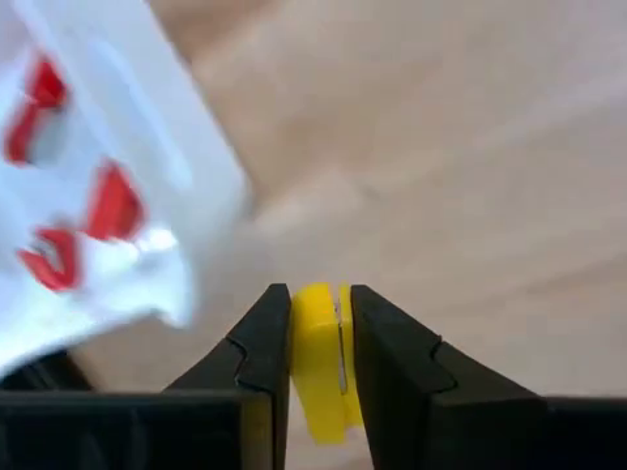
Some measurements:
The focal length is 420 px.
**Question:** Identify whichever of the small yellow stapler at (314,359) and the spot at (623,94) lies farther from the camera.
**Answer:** spot at (623,94)

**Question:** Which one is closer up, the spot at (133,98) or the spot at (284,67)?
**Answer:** spot at (133,98)

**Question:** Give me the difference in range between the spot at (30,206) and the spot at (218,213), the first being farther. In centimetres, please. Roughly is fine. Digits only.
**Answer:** 5

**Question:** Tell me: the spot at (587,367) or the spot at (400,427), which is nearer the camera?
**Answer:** spot at (400,427)

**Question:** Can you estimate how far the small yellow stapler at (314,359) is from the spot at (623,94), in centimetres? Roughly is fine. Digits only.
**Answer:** 15

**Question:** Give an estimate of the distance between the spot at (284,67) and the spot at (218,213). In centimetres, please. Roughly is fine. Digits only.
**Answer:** 7

